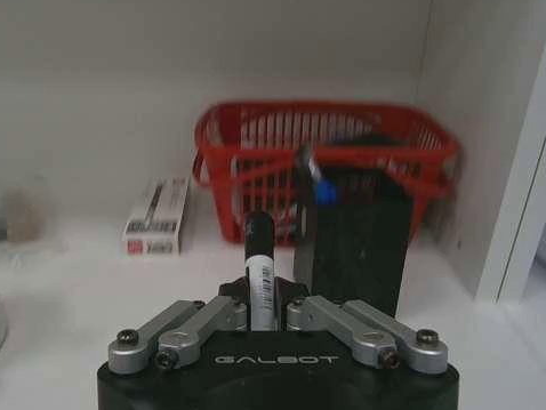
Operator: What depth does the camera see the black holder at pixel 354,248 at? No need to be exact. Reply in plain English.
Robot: Looking through the camera, the black holder at pixel 354,248 is about 33 cm away.
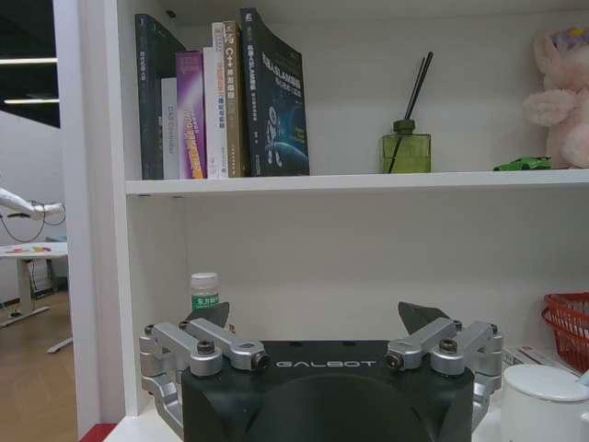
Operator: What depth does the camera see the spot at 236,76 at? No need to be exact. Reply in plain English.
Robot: Looking through the camera, the spot at 236,76 is about 53 cm away.
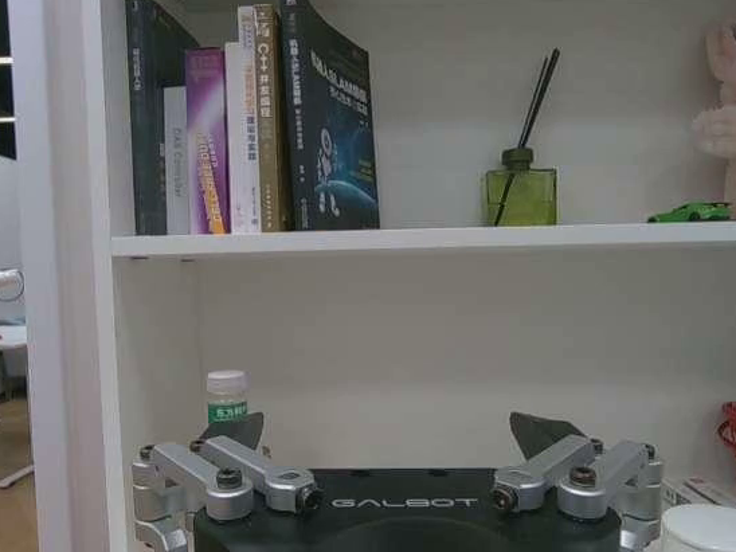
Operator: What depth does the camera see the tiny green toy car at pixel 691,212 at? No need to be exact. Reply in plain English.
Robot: Looking through the camera, the tiny green toy car at pixel 691,212 is about 51 cm away.
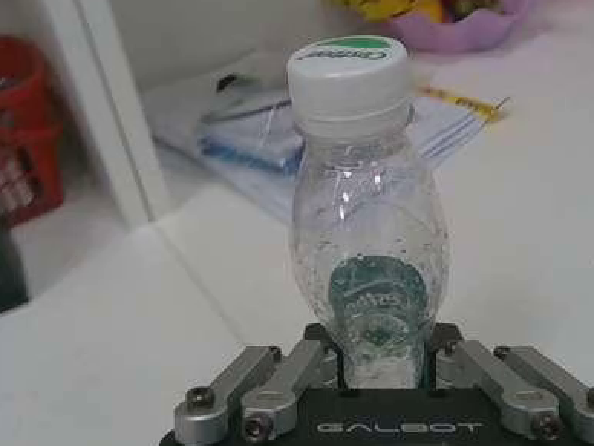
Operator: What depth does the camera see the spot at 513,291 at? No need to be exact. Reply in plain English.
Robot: Looking through the camera, the spot at 513,291 is about 38 cm away.
